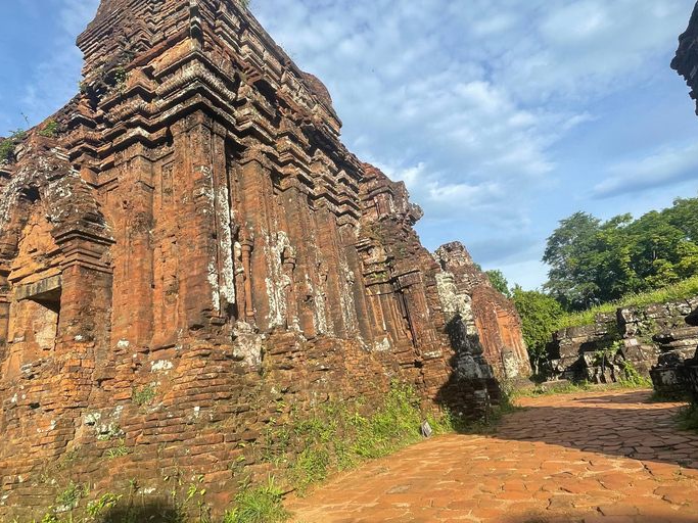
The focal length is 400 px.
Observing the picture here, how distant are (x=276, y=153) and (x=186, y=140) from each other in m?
2.75

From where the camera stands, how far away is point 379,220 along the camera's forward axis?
12.9m

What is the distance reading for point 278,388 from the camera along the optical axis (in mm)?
6162

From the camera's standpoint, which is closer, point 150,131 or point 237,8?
point 150,131

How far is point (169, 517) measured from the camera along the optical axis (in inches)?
161

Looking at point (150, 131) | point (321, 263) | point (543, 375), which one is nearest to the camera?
point (150, 131)

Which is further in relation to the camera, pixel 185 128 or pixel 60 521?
pixel 185 128

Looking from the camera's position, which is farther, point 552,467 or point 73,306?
point 73,306

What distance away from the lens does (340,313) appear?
379 inches

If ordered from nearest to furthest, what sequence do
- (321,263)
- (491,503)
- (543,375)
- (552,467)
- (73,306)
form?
1. (491,503)
2. (552,467)
3. (73,306)
4. (321,263)
5. (543,375)

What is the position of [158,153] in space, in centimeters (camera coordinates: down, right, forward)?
(-208, -366, 758)

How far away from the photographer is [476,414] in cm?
908

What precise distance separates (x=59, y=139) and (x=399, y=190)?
10212mm

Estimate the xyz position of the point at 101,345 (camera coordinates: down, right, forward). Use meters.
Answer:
(1.35, -3.96, 6.27)

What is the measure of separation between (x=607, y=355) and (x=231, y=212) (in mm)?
12989

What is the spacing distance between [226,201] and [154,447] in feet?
12.8

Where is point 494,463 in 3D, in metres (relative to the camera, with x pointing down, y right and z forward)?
(2.74, 1.97, 5.41)

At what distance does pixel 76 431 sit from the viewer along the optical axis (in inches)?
221

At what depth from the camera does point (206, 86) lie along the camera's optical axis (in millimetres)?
7293

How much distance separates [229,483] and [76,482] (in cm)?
212

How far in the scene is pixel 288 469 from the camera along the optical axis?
5361mm

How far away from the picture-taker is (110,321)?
654 centimetres

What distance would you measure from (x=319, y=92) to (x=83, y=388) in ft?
41.8
